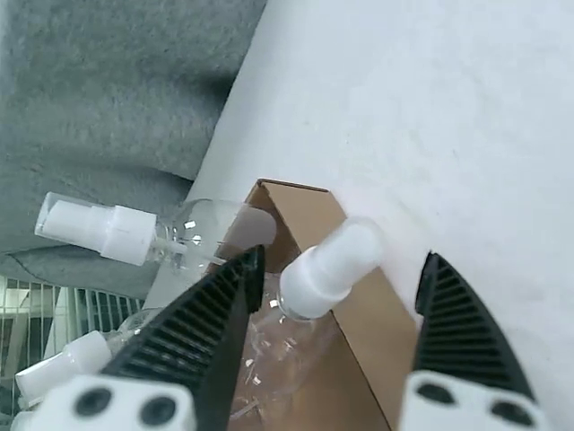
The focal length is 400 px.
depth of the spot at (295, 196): 22cm
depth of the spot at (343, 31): 26cm
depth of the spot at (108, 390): 8cm
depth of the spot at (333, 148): 25cm
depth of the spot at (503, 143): 17cm
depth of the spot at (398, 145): 21cm
